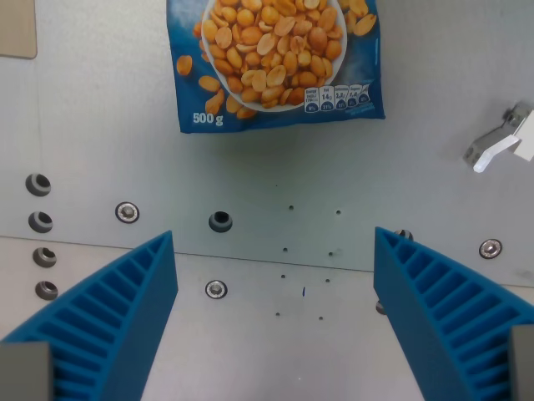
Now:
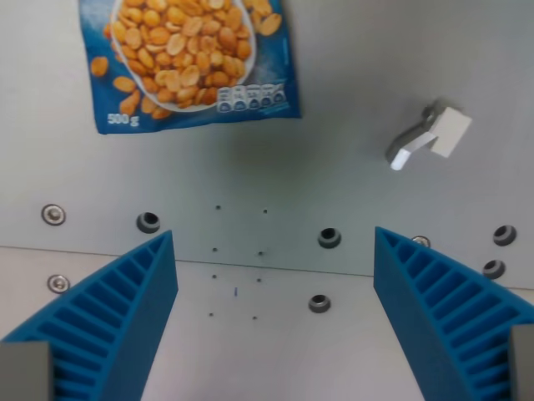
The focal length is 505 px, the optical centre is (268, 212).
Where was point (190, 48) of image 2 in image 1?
[279, 47]
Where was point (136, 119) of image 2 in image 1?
[221, 118]
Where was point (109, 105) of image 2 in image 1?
[195, 104]
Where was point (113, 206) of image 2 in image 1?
[187, 205]
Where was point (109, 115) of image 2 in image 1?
[194, 114]
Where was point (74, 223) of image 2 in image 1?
[146, 221]
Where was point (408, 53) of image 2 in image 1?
[495, 55]
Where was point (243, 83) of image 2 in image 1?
[331, 84]
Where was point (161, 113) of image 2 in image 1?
[246, 112]
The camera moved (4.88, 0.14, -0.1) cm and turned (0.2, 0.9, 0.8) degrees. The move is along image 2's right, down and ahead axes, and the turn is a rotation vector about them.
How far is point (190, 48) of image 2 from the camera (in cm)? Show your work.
Same point in image 1: (279, 47)
Lens distortion: small
With the camera's turn undone = (279, 47) rotated by (-0.2, -0.9, -0.8) degrees = (269, 49)
Parallax in x = 269 − 190 = 79 px
Pixels from centre = 269 − 268 = 1 px
Depth = (focal length × move right − pixels from centre × move ahead) / parallax = (505 × 4.88 − 1 × (-0.1)) / 79 = (2464.4 − (-0.1)) / 79 = 2464.5 / 79 = 31.2 cm
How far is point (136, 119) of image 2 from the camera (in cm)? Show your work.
Same point in image 1: (221, 118)
Lens distortion: small
With the camera's turn undone = (221, 118) rotated by (-0.2, -0.9, -0.8) degrees = (212, 120)
Parallax in x = 212 − 136 = 76 px
Pixels from centre = 212 − 268 = -56 px
Depth = (focal length × move right − pixels from centre × move ahead) / parallax = (505 × 4.88 − (-56) × (-0.1)) / 76 = (2464.4 − 5.6) / 76 = 2458.8 / 76 = 32.4 cm
